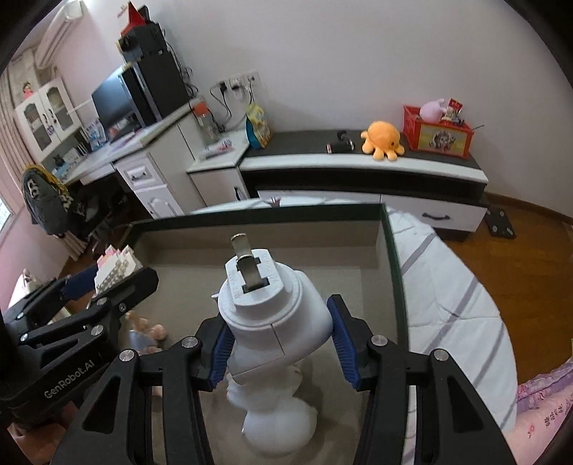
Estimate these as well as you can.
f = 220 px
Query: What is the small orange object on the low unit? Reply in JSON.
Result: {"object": "soft toy"}
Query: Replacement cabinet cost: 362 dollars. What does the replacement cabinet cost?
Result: The replacement cabinet costs 362 dollars.
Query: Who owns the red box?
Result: The photo can't show who owns the red box.
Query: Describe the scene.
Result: A black gripper is in a room with pale walls and a wooden floor, above a dark-rimmed, tray-like surface. White cabinets and a desk stand to the left, and a low black-and-white unit with some toys on it runs along the back wall.
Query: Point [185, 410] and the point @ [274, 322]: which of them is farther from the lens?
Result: The point @ [274, 322] lies farther out.
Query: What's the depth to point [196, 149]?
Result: Around 107.7cm.
